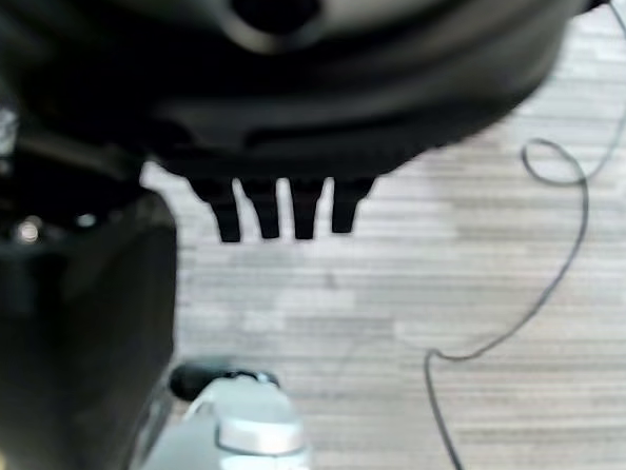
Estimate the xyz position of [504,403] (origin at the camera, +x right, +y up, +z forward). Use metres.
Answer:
(0.318, -0.279, 0.532)

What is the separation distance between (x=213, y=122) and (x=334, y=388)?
548 mm

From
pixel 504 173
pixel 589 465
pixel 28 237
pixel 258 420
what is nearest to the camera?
pixel 28 237

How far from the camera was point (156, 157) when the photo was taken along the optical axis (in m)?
0.061

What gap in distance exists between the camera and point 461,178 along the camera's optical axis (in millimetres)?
670

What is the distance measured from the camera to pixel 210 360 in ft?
1.745

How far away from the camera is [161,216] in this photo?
7.0 cm

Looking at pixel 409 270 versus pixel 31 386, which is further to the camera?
pixel 409 270

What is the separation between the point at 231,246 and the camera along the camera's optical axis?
0.602 m

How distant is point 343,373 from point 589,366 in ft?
1.416

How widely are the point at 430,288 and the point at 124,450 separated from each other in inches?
22.77

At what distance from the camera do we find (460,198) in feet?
2.145

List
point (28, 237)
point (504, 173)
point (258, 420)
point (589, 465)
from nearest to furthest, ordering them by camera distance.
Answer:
1. point (28, 237)
2. point (258, 420)
3. point (589, 465)
4. point (504, 173)

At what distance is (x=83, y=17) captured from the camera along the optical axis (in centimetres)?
4.3

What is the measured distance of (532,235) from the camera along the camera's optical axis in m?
0.635

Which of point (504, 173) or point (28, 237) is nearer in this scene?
point (28, 237)

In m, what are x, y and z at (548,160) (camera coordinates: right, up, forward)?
(0.508, 0.161, 0.696)

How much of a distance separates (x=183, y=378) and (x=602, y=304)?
761 mm

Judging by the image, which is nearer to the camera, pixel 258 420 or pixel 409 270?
pixel 258 420

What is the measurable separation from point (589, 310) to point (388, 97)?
0.748 meters

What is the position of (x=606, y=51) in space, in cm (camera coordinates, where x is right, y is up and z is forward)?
(75.6, 47.4, 81.8)

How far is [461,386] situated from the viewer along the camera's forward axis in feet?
1.762

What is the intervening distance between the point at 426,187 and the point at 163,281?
65.4 centimetres
